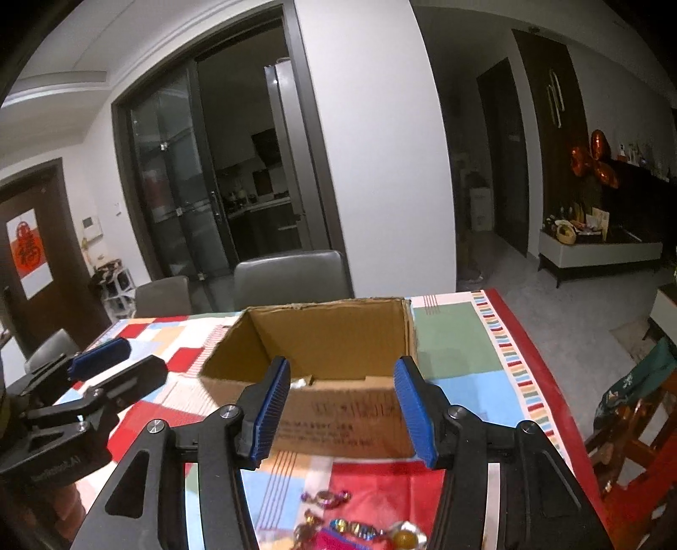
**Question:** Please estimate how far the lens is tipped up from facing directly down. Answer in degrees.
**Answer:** around 66 degrees

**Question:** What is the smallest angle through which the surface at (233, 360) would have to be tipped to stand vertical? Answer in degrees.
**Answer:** around 1 degree

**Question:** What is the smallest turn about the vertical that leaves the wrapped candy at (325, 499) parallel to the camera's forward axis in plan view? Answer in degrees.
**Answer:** around 84 degrees

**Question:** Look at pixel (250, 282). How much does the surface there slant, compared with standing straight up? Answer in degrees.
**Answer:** around 29 degrees

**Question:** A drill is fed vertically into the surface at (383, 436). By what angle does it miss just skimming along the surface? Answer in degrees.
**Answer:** around 1 degree

